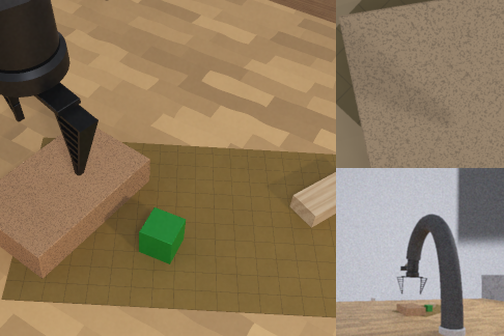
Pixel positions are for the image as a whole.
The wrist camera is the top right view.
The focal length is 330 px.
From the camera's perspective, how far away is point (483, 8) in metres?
0.180

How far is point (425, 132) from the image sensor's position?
19.2 cm

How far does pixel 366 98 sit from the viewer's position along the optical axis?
18.7 centimetres

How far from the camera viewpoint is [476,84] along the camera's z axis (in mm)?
187

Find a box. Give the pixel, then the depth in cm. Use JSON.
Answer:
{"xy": [449, 126], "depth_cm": 19.1}

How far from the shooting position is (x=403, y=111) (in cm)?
18.9
